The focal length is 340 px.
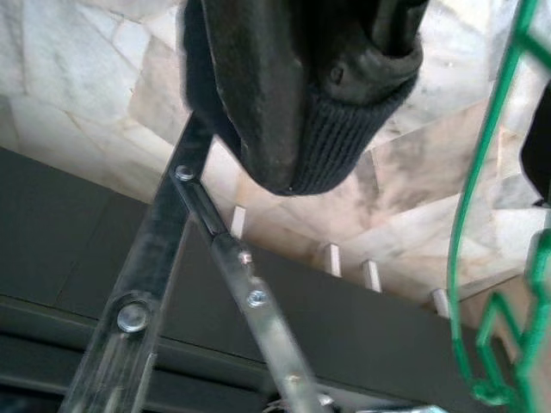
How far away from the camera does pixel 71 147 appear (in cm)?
103.1

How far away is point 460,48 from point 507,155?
1.222 ft

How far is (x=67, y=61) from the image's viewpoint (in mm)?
841

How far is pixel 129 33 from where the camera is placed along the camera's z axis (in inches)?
30.87

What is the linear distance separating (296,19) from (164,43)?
843mm

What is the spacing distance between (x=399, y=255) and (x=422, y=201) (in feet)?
0.987

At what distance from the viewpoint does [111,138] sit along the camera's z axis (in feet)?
3.281

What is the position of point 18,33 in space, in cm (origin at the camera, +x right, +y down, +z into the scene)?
(-59.6, -41.0, 79.9)

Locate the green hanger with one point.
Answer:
(455, 232)

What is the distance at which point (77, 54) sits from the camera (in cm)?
82.7

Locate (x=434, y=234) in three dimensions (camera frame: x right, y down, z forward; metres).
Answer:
(0.560, 0.083, 1.240)

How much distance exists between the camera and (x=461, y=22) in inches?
28.56

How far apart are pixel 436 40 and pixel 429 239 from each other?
0.727m

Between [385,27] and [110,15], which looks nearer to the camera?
[385,27]

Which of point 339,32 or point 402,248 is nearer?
point 339,32

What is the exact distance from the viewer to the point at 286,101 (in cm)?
8.3

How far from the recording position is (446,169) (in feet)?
3.340

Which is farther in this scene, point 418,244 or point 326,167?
point 418,244
